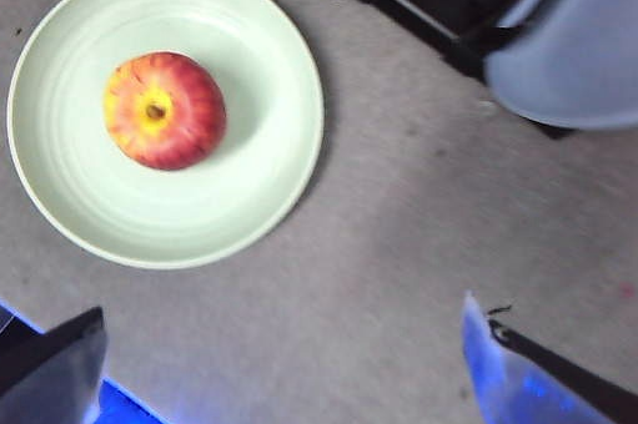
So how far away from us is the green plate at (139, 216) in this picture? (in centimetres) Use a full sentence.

The camera sees the green plate at (139, 216) at a depth of 38.1 centimetres.

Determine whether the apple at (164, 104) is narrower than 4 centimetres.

no

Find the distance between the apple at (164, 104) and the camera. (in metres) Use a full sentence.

The distance between the lens and the apple at (164, 104) is 0.329 metres.

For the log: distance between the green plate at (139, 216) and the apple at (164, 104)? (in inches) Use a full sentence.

The apple at (164, 104) lies at a distance from the green plate at (139, 216) of about 3.5 inches.

